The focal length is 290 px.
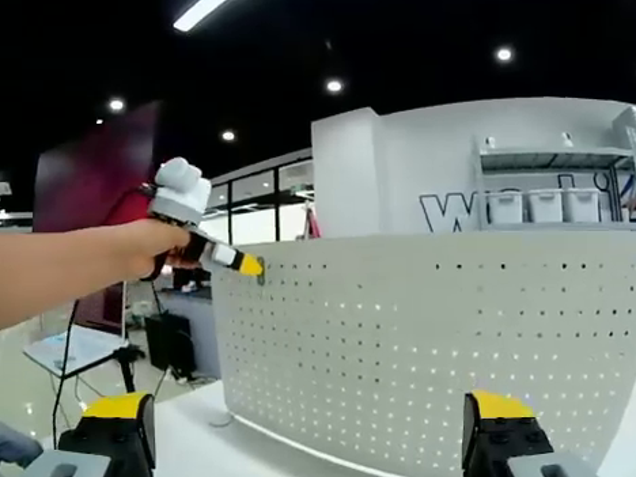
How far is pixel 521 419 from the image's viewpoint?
6.4 cm

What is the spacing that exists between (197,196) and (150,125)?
0.463 metres

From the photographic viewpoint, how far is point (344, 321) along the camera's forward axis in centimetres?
37.3

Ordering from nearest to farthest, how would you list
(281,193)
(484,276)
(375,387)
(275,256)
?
1. (484,276)
2. (375,387)
3. (275,256)
4. (281,193)

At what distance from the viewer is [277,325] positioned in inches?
17.31

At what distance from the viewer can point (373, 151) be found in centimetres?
267.8

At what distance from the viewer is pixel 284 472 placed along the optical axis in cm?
34.4

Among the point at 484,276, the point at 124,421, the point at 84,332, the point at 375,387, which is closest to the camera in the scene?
the point at 124,421

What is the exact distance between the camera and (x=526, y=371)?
0.238m

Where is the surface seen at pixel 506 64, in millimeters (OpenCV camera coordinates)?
(1885, -1803, 2032)

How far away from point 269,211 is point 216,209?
128.8 cm

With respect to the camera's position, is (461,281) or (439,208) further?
(439,208)

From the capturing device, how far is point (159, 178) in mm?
301

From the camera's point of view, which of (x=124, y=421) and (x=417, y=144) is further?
(x=417, y=144)

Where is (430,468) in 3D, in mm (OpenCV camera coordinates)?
(164, 319, 287)

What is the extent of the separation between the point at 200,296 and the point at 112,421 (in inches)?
101.33

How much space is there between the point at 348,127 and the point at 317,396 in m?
2.822

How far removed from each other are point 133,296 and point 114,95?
3.193 meters

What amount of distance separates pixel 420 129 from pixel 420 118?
0.128 m

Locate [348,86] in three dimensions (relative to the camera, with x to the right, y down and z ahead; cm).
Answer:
(36.0, -177.2, 299.0)

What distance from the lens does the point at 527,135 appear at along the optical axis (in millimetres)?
2063

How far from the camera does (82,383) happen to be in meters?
1.742

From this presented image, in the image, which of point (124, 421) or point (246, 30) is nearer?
point (124, 421)
